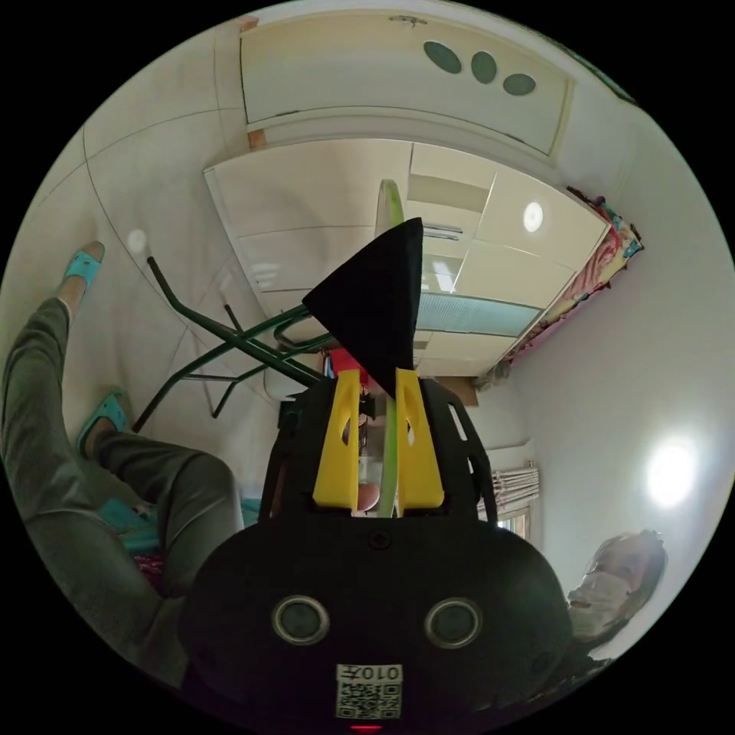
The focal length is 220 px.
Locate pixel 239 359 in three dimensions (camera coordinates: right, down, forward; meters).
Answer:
(-0.743, -0.089, 1.098)

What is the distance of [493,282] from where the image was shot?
3.744 ft

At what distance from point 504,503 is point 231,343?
291.3cm

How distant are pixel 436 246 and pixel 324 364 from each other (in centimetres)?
101.1

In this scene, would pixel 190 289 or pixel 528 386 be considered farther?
pixel 528 386

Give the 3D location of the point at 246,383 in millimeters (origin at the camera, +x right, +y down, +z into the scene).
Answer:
(-767, 56, 1223)

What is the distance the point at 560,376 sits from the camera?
1.756 m

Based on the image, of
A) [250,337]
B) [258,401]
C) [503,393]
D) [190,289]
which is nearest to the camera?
[250,337]

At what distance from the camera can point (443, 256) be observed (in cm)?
100.1

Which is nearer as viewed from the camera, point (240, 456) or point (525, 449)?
point (240, 456)

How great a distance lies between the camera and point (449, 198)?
2.270 ft

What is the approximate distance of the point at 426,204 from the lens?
72.8 cm

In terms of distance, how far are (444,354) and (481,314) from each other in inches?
25.47

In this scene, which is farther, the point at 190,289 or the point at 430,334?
the point at 430,334

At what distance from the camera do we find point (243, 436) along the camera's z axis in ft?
3.785

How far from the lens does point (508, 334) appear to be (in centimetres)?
169.3

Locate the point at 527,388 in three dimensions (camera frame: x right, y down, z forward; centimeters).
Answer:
(211.0, 18.0, 242.7)

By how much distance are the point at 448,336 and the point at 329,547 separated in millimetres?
1858

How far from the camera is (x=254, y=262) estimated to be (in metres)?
0.955

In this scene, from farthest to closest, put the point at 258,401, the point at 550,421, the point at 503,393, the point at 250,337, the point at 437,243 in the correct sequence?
the point at 503,393 > the point at 550,421 > the point at 258,401 > the point at 437,243 > the point at 250,337

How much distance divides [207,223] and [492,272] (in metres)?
1.507

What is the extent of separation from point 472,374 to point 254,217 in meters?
2.684

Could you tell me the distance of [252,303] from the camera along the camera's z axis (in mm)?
1196
